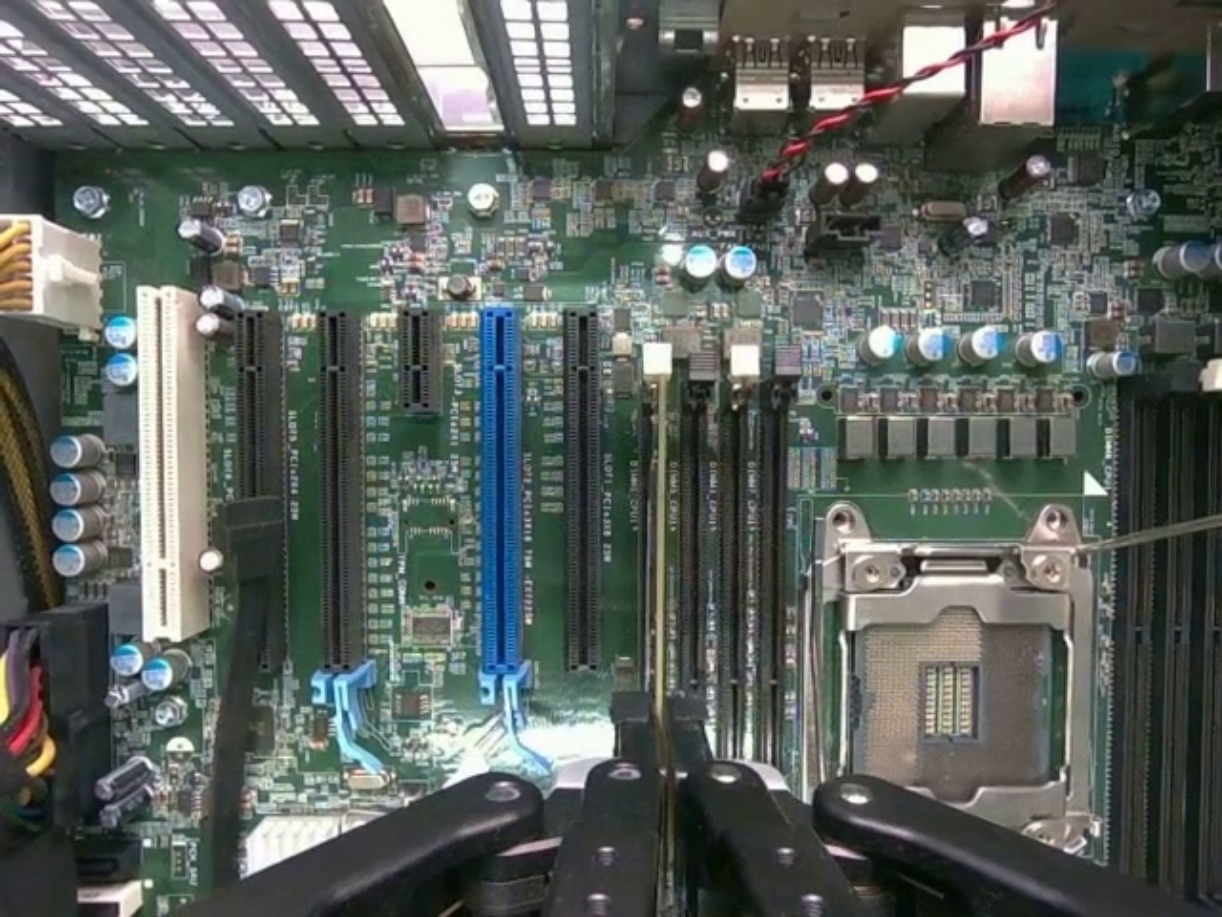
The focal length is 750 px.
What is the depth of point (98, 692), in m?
0.187
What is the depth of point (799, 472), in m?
0.195
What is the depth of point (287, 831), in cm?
19.0
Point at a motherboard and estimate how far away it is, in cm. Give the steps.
Pixel: (592, 430)
Edges: (92, 534), (1114, 480)
Apparent size = sqrt((1114 - 92)**2 + (534 - 480)**2) = 1023 px
True size ~ 26.7 cm
Depth = focal length * true size / apparent size = 750 * 26.7 / 1023 = 19.6 cm
